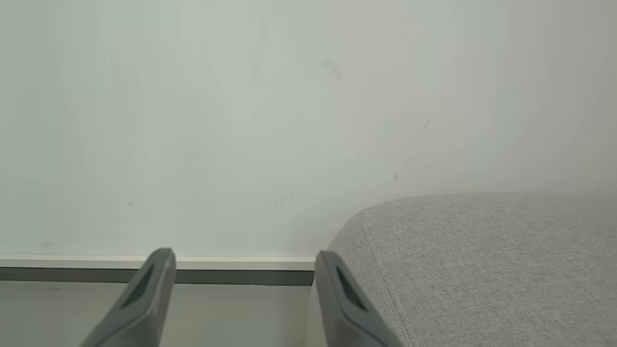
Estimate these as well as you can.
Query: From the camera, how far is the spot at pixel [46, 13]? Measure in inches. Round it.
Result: About 20in
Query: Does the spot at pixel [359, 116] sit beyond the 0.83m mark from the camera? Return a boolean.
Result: False
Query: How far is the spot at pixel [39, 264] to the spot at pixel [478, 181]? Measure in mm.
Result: About 869mm
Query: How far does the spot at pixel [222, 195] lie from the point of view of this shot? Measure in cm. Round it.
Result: About 64cm
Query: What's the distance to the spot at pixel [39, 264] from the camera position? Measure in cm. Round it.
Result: About 65cm
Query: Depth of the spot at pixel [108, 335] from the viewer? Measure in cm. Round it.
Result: About 7cm
